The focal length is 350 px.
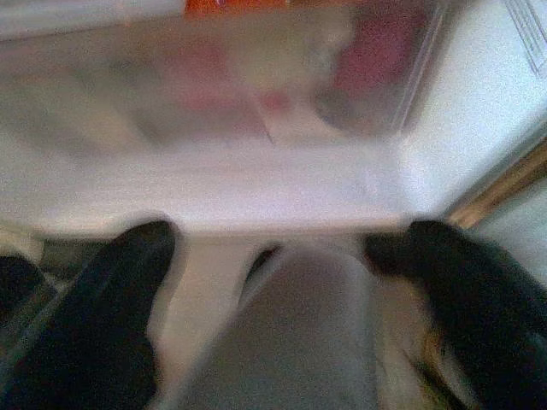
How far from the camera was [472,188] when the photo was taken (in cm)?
38.5

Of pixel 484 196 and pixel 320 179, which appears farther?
pixel 320 179

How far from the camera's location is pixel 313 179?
505mm

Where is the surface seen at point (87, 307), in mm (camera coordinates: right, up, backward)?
(-33, -19, -62)

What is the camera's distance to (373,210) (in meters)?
0.482

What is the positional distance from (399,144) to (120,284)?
473mm

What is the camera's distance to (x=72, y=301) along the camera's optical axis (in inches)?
2.46

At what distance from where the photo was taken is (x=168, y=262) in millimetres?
98

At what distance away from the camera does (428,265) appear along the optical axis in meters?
0.091

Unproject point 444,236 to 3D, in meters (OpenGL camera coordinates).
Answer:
(0.042, -0.009, -0.086)

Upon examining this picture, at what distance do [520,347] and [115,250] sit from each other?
81mm

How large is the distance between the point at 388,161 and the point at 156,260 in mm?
446

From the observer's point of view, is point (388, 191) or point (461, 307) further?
point (388, 191)

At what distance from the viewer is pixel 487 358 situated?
69mm

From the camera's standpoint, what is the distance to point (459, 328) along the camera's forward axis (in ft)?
0.256

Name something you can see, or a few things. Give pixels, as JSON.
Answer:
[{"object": "clear drawer", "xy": [257, 120]}]

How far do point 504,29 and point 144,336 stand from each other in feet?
1.046

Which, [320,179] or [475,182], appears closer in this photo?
[475,182]
